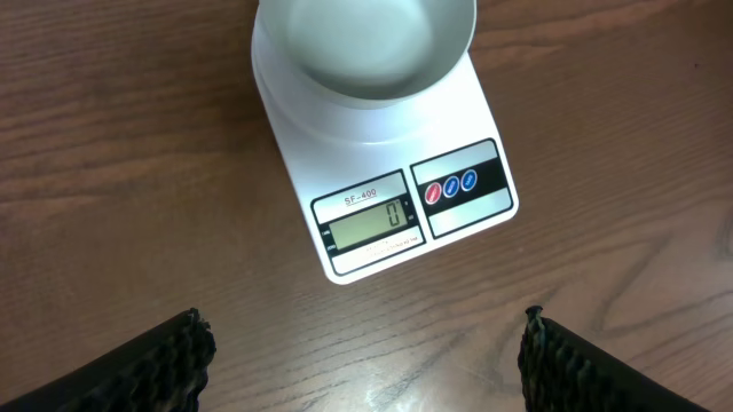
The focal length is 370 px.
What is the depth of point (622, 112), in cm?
31.6
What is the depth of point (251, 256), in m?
0.259
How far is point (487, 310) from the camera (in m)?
0.282
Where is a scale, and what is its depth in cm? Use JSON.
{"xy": [397, 167], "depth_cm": 25.8}
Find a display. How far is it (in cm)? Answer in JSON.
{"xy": [355, 229], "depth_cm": 25.3}
